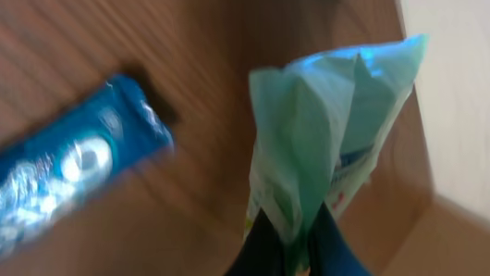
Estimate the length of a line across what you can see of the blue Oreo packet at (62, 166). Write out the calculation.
Real span ≈ 4.8 cm
Edges: (39, 130), (84, 199)
Span in the image = √((84 − 39)² + (199 − 130)²) = 82 px
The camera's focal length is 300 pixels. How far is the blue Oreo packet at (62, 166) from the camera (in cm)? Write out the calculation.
Distance from the camera = focal length × real span / span in the image = 300 × 4.8 / 82 = 17.6 cm
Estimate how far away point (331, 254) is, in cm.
6.1
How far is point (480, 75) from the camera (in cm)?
36.3
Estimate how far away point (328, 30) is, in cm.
31.3
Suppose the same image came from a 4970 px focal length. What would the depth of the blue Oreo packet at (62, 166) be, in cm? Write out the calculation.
Distance from the camera = focal length × real span / span in the image = 4970 × 4.8 / 82 = 290.9 cm
